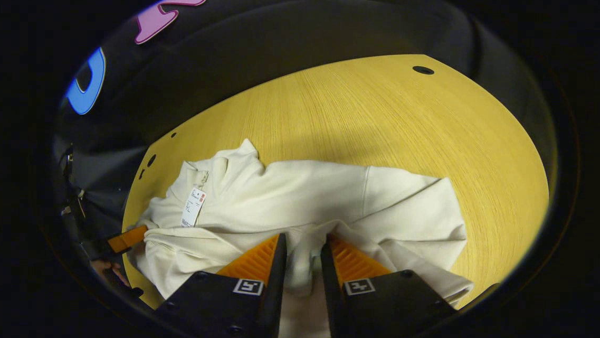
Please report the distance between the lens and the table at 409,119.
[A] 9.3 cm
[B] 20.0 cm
B
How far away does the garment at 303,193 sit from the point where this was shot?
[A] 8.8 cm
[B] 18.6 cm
B
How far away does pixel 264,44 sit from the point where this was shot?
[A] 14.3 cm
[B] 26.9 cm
B
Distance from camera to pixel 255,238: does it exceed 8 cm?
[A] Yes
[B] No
A
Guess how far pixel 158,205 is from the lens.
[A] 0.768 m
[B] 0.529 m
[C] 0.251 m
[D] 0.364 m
C
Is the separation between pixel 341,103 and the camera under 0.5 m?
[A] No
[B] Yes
B
